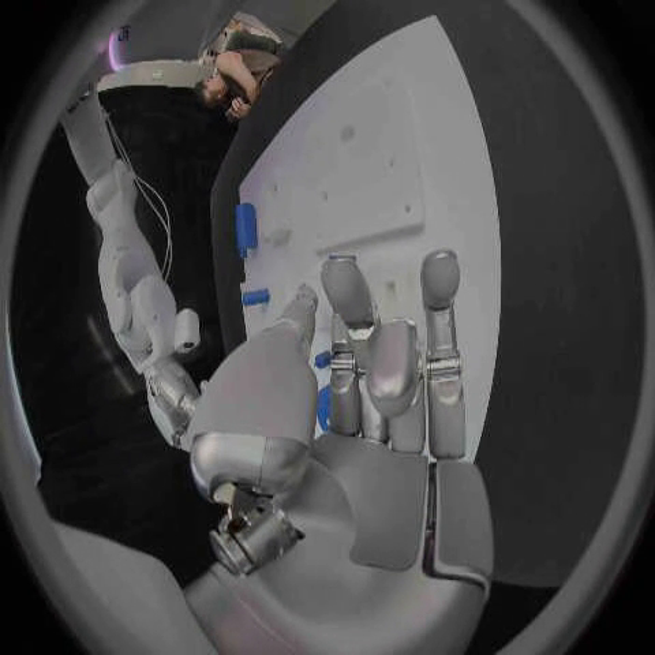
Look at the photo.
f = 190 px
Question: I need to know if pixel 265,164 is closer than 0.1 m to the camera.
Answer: no

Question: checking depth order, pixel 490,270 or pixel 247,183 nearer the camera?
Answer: pixel 490,270

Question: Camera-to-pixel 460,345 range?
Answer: 0.110 m

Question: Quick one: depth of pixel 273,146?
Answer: 0.220 m

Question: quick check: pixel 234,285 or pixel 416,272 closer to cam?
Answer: pixel 416,272

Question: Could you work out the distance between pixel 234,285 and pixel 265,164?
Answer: 0.267 m

